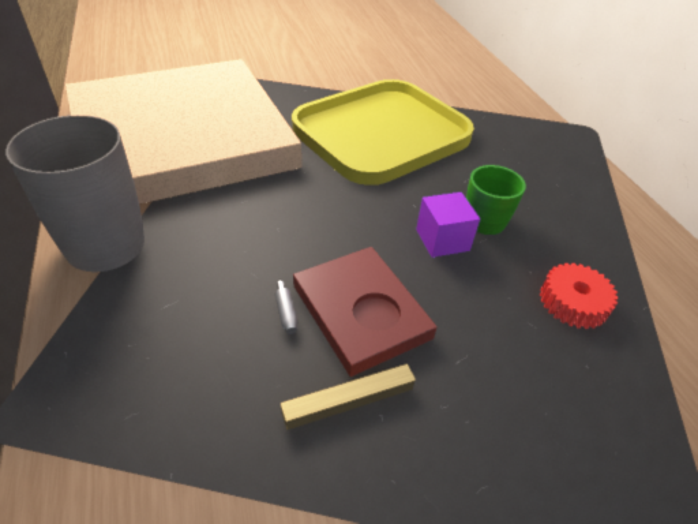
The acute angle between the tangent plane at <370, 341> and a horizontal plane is 0°.
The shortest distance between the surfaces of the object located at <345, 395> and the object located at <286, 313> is 54 millimeters.
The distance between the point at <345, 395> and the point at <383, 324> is 65 millimeters.
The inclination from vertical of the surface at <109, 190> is 1°.
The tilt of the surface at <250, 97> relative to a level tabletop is 0°.
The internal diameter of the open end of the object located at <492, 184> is 42 millimeters.
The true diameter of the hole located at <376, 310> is 34 millimeters.
